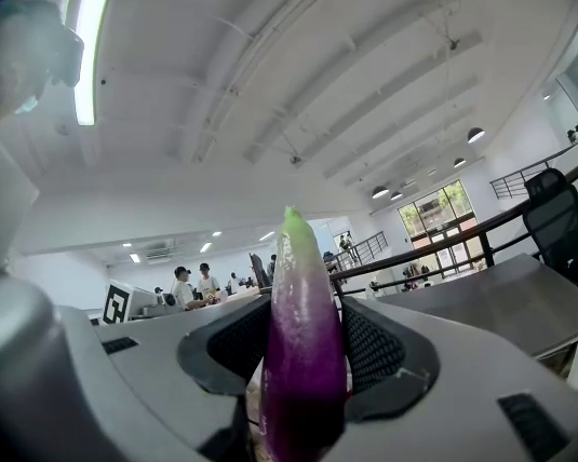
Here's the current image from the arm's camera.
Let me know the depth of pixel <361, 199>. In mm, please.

7070 millimeters, roughly.

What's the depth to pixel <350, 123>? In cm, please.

I'd estimate 312.8 centimeters.

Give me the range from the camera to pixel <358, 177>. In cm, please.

Looks like 585.9 centimeters.

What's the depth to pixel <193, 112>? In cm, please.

Roughly 179.7 centimeters.

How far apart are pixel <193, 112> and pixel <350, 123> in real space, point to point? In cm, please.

About 319.7 centimeters.

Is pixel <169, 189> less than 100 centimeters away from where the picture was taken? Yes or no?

no

